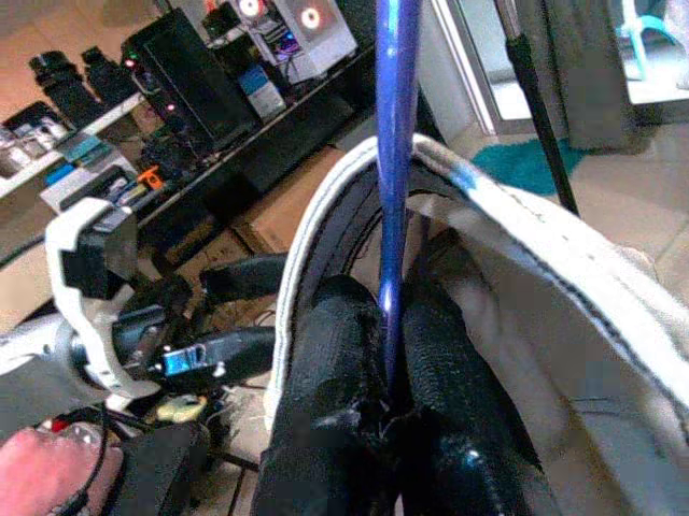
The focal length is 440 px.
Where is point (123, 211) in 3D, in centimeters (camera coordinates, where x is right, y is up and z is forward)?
(-12.9, 2.3, 25.0)

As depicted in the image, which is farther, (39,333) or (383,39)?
(39,333)

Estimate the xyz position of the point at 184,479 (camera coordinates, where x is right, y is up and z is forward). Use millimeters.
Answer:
(-337, -478, 895)

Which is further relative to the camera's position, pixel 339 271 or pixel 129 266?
pixel 129 266

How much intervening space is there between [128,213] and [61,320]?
0.264 ft

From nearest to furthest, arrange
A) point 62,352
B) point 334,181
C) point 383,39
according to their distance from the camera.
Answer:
1. point 383,39
2. point 334,181
3. point 62,352

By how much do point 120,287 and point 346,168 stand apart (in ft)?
0.71

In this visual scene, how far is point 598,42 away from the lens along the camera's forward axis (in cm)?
114.6

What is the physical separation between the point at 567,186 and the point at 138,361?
0.74 m

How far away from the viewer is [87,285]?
235 millimetres

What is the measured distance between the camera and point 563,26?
115.9 centimetres

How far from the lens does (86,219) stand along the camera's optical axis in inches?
9.12

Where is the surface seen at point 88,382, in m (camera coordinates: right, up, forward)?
(-0.159, -0.081, 0.265)

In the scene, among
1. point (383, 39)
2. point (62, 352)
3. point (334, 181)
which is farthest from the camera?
point (62, 352)

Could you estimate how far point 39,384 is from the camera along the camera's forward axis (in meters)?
0.26

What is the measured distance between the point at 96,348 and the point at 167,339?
0.124ft

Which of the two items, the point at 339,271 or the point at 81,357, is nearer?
the point at 339,271

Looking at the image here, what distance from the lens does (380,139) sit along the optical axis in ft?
0.23

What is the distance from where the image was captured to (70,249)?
0.740 ft

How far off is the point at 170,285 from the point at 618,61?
1.35 meters

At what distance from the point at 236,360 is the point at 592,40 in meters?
1.32

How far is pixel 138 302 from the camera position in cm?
25.8

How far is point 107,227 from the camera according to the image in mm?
233
